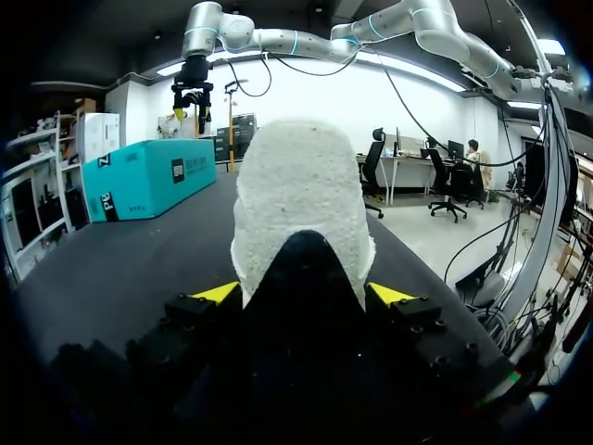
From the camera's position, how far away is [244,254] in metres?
0.09

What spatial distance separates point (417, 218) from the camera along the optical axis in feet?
7.44

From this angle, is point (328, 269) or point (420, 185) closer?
point (328, 269)

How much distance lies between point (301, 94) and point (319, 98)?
0.29 metres

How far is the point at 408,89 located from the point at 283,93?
2.23 metres

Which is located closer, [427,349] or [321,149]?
[427,349]

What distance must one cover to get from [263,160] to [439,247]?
81.32 inches

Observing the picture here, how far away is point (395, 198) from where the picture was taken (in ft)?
10.08

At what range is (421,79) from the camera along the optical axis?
2439 mm

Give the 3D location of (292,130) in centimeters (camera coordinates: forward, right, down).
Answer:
(6.9, -0.3, -3.3)

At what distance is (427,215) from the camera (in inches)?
92.53

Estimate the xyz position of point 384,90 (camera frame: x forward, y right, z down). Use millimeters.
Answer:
(2634, 1438, -2211)

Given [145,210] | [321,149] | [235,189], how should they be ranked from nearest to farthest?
[321,149] → [145,210] → [235,189]

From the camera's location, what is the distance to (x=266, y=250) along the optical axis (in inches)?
3.30

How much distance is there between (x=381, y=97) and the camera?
2.69m

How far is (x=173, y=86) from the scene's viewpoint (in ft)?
1.12

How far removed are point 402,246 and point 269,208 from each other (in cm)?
18.8

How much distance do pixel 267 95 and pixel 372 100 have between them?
1.75m

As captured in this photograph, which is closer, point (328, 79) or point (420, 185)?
point (328, 79)

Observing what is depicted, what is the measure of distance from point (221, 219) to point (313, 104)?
3.03 m

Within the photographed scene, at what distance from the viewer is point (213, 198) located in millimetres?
431

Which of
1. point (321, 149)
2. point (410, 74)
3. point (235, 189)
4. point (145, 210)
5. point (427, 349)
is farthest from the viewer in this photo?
point (410, 74)

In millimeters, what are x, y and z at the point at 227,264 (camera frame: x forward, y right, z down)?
(182, -74, 47)
